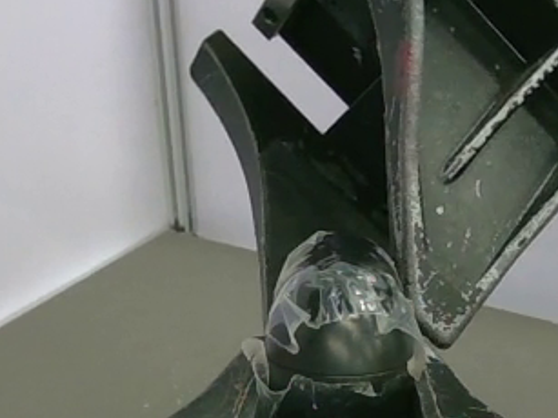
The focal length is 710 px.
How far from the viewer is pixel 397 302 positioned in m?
0.109

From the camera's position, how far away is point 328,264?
112mm

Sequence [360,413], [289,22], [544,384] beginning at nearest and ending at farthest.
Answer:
[360,413]
[289,22]
[544,384]

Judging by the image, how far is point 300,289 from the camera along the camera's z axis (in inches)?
4.23

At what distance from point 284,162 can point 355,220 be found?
1.19 inches

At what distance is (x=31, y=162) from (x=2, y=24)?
0.151 meters

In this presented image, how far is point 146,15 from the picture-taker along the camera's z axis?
0.953m

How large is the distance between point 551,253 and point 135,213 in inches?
21.69

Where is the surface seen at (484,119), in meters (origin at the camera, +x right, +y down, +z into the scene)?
(0.047, -0.021, 0.162)

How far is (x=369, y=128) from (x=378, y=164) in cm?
1.3

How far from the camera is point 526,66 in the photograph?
17.4 cm

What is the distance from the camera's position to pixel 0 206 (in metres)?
0.806

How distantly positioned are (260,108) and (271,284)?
2.42 inches

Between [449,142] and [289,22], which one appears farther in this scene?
[289,22]

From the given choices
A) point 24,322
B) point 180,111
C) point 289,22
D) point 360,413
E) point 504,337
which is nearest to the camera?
point 360,413

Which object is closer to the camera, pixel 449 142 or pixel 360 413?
pixel 360 413

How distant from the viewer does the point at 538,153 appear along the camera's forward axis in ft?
0.543

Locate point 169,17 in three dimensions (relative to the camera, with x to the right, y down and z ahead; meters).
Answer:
(-0.140, -0.248, 0.959)

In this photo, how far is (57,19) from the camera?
0.833m

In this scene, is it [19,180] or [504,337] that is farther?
[19,180]

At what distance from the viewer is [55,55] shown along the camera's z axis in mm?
838

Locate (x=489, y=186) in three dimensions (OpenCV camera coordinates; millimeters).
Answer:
(47, -5, 157)

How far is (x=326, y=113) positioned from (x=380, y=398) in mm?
820
